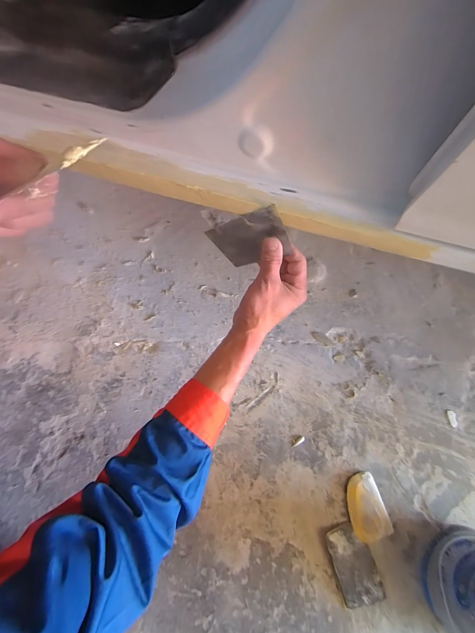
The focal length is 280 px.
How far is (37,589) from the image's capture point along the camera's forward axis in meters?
0.197

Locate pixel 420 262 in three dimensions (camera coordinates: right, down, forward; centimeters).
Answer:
(40.7, -11.9, 62.9)

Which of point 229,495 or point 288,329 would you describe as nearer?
point 229,495

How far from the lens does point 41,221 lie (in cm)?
26.5

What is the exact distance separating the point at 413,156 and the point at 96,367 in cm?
60.4

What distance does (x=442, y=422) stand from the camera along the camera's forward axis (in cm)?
53.6

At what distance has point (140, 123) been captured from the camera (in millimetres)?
304

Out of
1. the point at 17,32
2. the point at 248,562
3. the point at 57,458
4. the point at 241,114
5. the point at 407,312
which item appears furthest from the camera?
the point at 407,312

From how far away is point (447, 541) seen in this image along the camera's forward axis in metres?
0.451

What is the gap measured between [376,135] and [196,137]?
0.173 m

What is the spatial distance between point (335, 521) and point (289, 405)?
0.671 feet

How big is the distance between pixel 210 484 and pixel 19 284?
1.963 feet

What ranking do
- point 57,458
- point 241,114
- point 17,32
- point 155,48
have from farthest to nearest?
1. point 57,458
2. point 17,32
3. point 155,48
4. point 241,114

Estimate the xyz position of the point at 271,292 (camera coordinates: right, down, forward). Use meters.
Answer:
(0.041, -0.030, 0.348)

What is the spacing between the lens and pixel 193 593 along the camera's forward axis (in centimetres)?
46.1

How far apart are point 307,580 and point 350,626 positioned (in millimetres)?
87

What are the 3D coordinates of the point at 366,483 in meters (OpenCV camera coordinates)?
(0.228, 0.295, 0.500)

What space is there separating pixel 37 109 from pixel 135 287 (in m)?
0.353

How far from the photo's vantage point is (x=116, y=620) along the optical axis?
0.778 feet

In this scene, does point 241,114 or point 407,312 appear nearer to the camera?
point 241,114

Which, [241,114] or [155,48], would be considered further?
[155,48]

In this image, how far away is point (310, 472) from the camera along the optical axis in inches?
20.28

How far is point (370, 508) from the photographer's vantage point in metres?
0.488
